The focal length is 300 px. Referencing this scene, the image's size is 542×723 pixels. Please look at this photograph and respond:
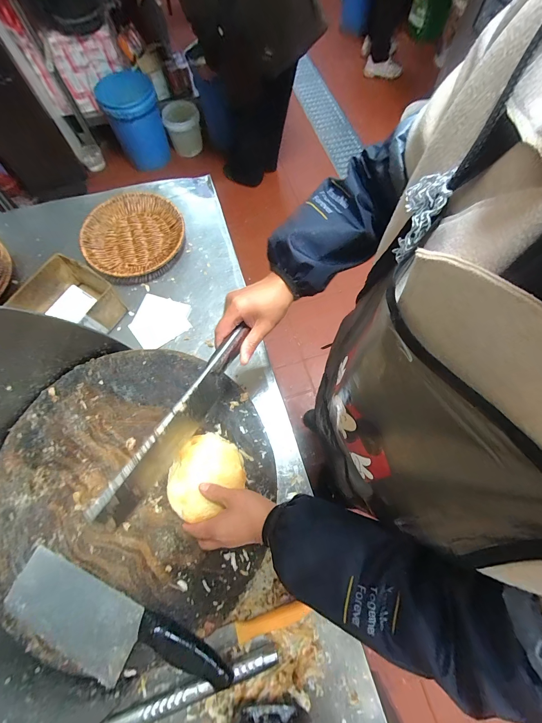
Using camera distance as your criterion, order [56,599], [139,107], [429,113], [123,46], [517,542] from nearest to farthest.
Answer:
1. [517,542]
2. [429,113]
3. [56,599]
4. [139,107]
5. [123,46]

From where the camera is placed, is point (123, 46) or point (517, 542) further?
point (123, 46)

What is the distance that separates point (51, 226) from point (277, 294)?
0.75 m

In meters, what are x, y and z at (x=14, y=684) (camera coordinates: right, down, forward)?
(-0.298, 0.375, 0.346)

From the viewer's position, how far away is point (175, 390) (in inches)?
19.49

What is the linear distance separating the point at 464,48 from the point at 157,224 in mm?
1679

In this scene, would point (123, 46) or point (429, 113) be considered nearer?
point (429, 113)

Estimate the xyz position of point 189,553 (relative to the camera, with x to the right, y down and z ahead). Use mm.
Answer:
(-114, 267, 413)

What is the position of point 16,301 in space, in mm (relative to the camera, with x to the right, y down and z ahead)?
(-471, -110, 552)

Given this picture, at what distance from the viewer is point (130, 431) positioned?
470mm

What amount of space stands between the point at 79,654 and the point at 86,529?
0.14m

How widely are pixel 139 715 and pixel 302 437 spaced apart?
3.242ft

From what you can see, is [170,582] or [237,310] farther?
[170,582]

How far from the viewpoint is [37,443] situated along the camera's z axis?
1.530ft

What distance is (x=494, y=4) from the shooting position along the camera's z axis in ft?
4.23

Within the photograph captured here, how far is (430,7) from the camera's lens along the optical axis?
1.78 meters

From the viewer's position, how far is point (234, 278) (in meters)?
0.64

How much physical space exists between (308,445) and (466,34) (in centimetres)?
195.4

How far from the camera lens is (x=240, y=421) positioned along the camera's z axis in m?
0.47

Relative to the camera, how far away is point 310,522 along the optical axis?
0.982ft

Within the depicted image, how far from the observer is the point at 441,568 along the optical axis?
0.24m

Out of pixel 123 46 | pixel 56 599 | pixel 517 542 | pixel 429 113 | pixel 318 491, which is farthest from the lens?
pixel 123 46

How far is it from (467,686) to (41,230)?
42.28 inches
